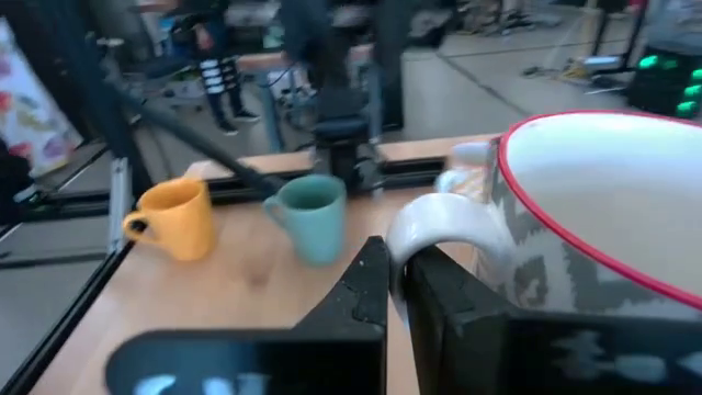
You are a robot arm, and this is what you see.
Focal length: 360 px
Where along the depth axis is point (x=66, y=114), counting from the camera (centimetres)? 308.8
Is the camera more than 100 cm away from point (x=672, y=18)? Yep
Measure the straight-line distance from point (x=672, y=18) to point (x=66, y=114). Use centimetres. 539.2
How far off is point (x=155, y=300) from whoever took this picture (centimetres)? 46.4
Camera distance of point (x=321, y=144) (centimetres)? 61.0
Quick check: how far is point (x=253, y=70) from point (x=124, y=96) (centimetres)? 146.0
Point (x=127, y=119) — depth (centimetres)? 56.3
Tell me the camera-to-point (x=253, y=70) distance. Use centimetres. 189.1
